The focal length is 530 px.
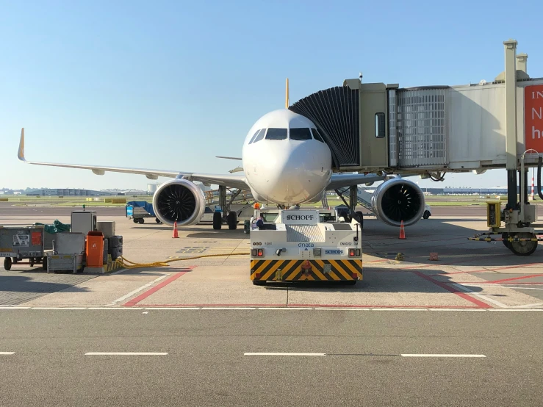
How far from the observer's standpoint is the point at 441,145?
52.2ft

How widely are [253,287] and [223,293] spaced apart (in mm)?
838

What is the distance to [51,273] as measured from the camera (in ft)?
39.2

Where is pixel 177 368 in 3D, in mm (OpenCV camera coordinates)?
(-937, 1643, 5293)

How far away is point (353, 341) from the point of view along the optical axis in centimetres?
635

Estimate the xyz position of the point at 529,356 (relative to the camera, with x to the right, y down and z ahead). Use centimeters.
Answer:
(275, 164, 568)

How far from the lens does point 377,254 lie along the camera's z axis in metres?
16.1

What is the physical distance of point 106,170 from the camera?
2573 cm

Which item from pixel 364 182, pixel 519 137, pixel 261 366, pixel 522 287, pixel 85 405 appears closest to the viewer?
pixel 85 405

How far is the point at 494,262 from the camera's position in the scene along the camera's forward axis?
14.3 m

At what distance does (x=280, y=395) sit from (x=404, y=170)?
544 inches

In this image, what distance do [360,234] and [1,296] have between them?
21.6ft

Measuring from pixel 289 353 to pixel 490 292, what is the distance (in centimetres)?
549

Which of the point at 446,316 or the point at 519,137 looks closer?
the point at 446,316

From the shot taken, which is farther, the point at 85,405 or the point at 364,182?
the point at 364,182

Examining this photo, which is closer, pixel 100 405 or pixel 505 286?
pixel 100 405

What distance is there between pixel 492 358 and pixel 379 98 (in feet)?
38.1

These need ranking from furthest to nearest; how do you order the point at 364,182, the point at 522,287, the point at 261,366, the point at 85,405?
1. the point at 364,182
2. the point at 522,287
3. the point at 261,366
4. the point at 85,405

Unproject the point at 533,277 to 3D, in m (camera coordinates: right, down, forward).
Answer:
(5.73, 1.62, 11.65)

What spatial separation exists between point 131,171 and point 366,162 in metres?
13.3

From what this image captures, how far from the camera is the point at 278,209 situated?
42.9 ft

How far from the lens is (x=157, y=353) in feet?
19.0

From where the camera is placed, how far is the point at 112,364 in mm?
5406
